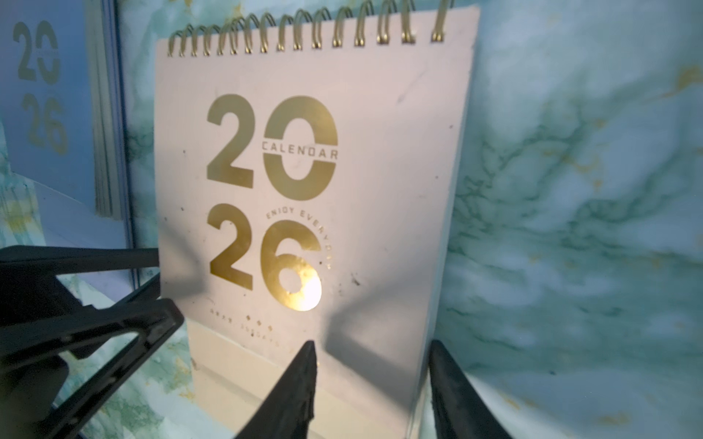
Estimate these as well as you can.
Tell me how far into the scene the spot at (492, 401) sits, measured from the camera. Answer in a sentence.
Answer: Relative to the camera, the spot at (492, 401) sits at a depth of 3.7 inches.
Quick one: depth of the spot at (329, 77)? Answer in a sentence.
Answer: The spot at (329, 77) lies at roughly 3.4 inches from the camera.
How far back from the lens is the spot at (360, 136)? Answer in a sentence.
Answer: The estimated depth of the spot at (360, 136) from the camera is 3.3 inches.
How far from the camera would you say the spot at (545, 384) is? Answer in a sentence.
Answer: The estimated depth of the spot at (545, 384) from the camera is 3.4 inches.
